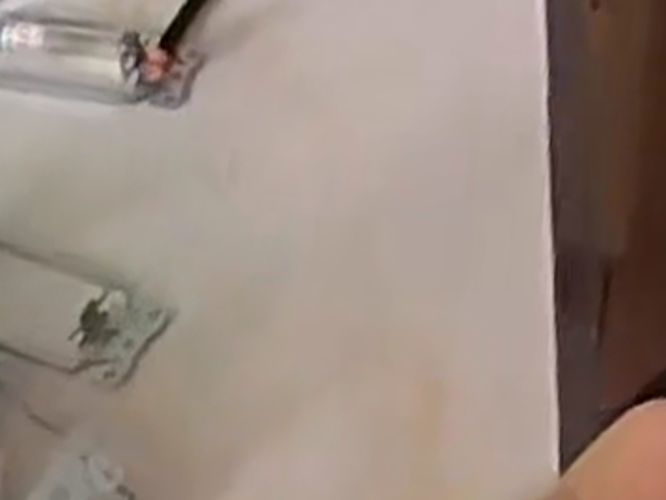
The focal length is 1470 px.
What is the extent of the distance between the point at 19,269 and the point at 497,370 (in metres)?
0.161

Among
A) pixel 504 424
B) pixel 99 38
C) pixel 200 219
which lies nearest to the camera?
pixel 504 424

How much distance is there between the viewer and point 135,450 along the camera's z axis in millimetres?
447

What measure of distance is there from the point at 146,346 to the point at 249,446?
49 millimetres

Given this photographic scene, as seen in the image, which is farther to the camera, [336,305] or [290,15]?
[290,15]

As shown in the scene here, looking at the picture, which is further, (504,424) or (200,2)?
(200,2)

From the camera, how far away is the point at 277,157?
1.704 ft

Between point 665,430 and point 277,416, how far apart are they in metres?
0.136

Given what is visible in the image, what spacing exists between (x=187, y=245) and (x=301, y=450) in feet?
0.283

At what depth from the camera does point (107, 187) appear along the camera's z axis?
1.701 ft

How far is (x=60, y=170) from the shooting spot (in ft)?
1.725

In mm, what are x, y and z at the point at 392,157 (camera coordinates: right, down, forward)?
(21, -32, 513)

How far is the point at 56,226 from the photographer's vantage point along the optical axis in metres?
0.509

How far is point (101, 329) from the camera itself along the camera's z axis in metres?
0.475

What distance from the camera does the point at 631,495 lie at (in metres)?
0.361

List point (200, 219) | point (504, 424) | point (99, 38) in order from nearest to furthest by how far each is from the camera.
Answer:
point (504, 424), point (200, 219), point (99, 38)

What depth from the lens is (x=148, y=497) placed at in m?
0.436

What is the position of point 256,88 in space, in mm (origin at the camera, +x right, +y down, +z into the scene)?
(-28, -59, 542)

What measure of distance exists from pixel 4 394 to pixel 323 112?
0.494 feet

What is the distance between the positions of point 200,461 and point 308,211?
0.101 m

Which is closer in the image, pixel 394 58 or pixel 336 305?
pixel 336 305

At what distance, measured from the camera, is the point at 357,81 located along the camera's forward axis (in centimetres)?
53.7

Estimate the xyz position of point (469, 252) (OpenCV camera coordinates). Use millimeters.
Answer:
(45, 1, 486)
